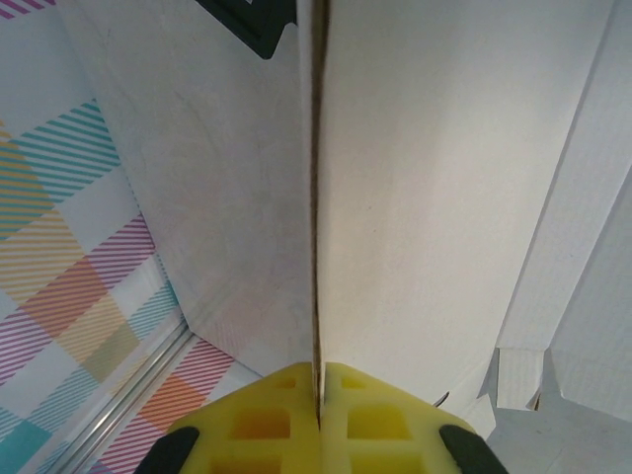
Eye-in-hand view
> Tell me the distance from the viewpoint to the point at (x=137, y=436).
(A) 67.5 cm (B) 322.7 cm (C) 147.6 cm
(A) 67.5 cm
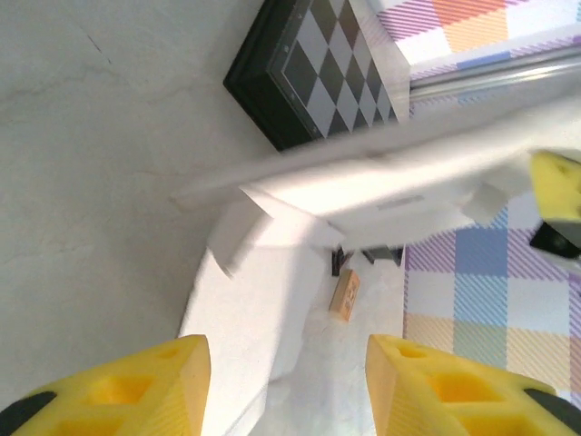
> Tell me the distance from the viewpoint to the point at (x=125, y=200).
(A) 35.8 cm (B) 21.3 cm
(B) 21.3 cm
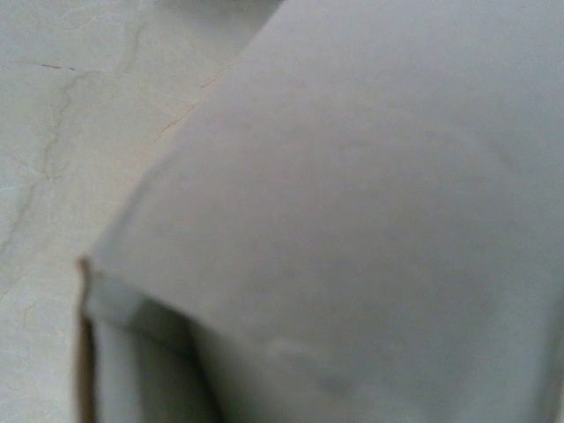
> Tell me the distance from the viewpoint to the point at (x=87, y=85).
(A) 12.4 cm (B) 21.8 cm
(B) 21.8 cm
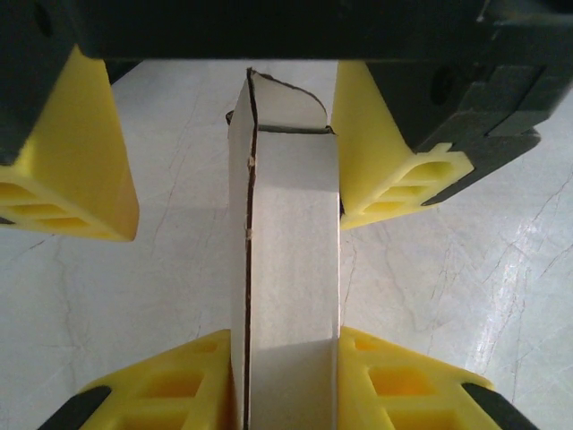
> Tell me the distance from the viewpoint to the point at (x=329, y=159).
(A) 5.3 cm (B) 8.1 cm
(B) 8.1 cm
